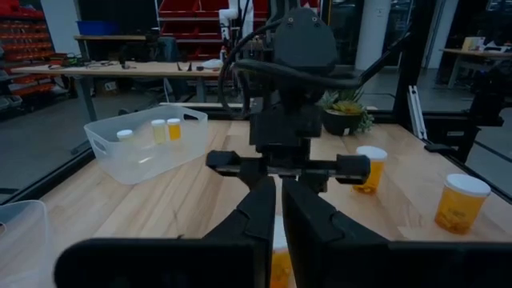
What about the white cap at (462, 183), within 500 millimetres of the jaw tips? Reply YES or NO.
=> YES
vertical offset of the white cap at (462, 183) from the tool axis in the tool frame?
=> down by 100 millimetres
